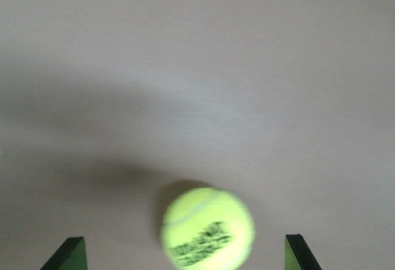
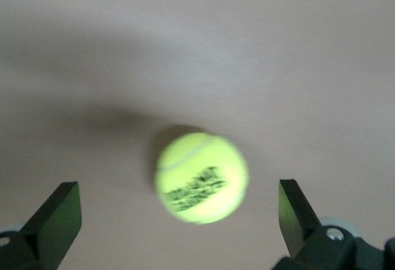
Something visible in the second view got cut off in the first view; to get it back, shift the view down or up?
down
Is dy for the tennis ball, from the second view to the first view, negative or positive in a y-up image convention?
negative
